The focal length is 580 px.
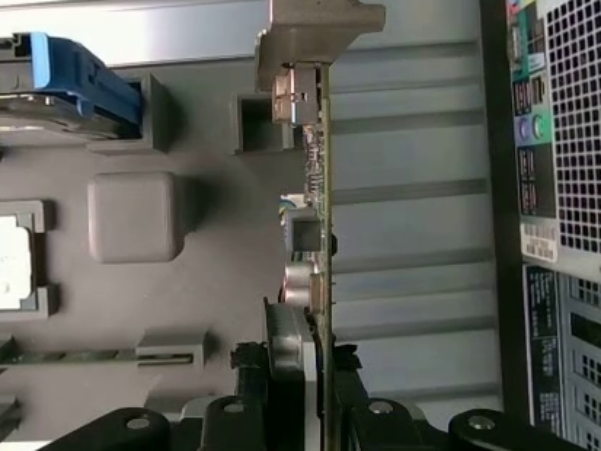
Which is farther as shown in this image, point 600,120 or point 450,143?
point 450,143

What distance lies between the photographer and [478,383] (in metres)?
0.34

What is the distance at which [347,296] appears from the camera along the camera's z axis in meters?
0.34

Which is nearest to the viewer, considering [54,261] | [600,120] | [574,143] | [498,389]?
[600,120]

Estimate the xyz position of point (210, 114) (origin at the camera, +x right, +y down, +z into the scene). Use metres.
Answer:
(-0.051, -0.063, 0.318)

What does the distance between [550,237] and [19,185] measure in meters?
0.28

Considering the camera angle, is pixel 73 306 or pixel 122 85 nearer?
pixel 122 85

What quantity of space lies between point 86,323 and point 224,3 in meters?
0.20

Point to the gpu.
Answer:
(313, 172)

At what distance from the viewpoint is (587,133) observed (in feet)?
0.83

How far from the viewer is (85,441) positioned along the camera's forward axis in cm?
9.4

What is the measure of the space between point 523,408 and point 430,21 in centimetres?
22.3

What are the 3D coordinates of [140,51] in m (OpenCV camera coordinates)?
(-0.091, -0.099, 0.316)

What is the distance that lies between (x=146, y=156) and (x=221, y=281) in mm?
82

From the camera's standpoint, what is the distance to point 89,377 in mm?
322

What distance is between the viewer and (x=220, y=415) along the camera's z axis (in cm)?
10.5

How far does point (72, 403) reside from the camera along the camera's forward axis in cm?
32.3

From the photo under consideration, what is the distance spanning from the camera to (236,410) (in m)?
0.11
